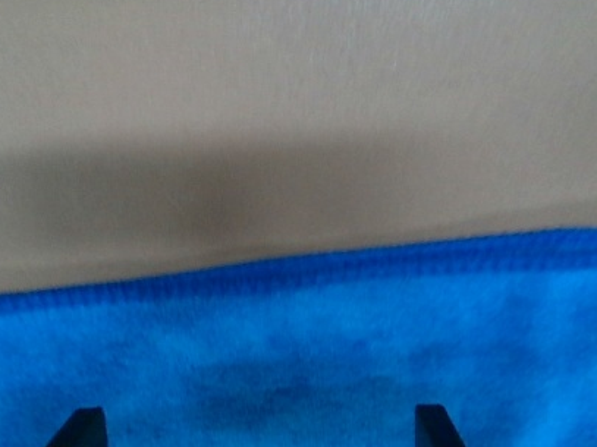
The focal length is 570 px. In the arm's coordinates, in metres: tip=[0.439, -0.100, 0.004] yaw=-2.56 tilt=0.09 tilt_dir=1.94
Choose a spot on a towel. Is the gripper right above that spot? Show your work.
Towel: at (310, 345)
Going straight down, the gripper lands at: (263, 403)
Error right in the picture: about 0.015 m
Error up in the picture: about 0.019 m
Picture right, in the arm's axes = (cos(yaw), sin(yaw)) = (cos(-2.56), sin(-2.56)) = (-0.836, -0.549)
Picture up, in the arm's axes = (-sin(yaw), cos(yaw)) = (0.549, -0.836)
Move = error right * picture right + error up * picture up = 0.015 * (-0.836, -0.549) + 0.019 * (0.549, -0.836) = (-0.002, -0.024) m
New position = tip + move = (0.439, -0.100) + (-0.002, -0.024) = (0.437, -0.124) m
Distance to move = sqrt((-0.002)^2 + (-0.024)^2) = 0.024 m
Lined up (within 0.02 m)? 0.024 >= 0.02, so no
